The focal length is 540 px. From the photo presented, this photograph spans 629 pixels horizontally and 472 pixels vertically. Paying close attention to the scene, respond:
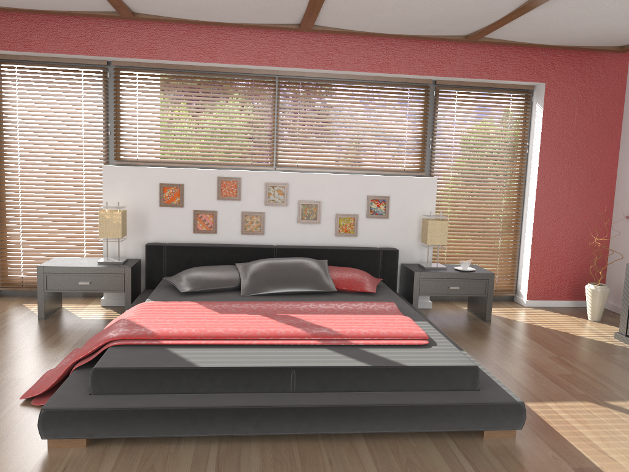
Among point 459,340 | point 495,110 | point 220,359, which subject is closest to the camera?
point 220,359

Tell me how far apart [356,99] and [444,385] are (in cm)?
306

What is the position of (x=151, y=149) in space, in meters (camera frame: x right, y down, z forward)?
(-1.45, -0.77, 4.84)

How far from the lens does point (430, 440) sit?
2552 mm

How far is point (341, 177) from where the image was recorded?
4.80m

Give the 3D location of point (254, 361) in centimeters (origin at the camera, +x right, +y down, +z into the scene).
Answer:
(-29, 60, 262)

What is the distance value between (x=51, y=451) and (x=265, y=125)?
3.30 m

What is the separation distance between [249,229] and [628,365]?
3049 millimetres

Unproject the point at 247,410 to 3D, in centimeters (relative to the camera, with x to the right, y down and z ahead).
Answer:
(-30, 77, 241)

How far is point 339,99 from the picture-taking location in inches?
199

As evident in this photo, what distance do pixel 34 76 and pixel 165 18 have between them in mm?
1339

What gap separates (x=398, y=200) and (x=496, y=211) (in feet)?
3.54

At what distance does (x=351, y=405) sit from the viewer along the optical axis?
2.47m

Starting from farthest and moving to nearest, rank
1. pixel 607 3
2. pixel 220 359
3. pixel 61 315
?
pixel 61 315
pixel 607 3
pixel 220 359

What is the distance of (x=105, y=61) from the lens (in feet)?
15.4

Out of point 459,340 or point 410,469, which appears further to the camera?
point 459,340

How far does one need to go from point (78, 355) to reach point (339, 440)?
1.40 meters

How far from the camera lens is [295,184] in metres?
4.76

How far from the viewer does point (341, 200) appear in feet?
15.8

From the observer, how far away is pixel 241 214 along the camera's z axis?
4.73 meters

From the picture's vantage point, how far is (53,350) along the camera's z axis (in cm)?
357

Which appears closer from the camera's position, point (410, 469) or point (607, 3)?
point (410, 469)
